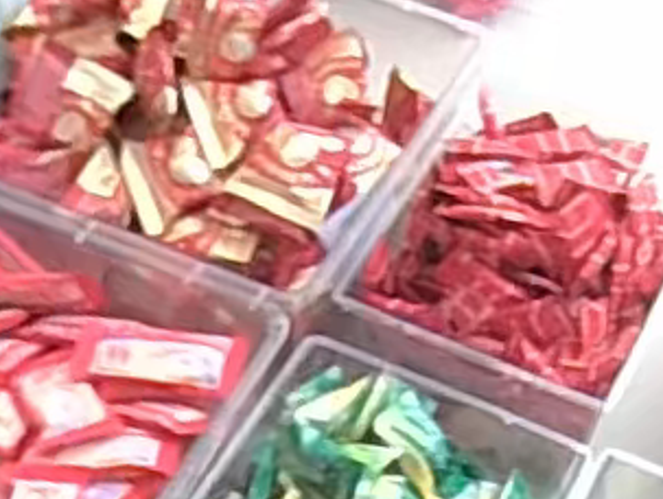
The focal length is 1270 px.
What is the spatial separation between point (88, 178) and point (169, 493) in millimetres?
257

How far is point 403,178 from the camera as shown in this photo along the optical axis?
884 millimetres

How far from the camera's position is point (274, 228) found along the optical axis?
0.875 m

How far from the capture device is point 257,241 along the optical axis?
884mm

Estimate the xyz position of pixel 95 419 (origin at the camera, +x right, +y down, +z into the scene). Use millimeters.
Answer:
(-132, 96, 738)

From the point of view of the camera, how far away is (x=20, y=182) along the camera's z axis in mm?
849

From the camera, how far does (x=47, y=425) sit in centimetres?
74.1

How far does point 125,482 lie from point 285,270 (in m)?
0.217

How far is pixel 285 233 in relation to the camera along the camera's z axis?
0.874m

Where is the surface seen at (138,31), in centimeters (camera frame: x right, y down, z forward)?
(-13.0, -14.8, 91.7)

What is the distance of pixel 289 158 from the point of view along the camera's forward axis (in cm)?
86.5

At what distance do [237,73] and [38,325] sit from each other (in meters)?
0.231

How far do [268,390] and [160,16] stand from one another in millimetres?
287

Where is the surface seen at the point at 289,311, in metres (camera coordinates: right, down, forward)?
(-0.025, 0.038, 0.788)

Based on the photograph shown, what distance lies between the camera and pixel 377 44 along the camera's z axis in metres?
0.985

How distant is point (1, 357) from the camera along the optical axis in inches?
31.60
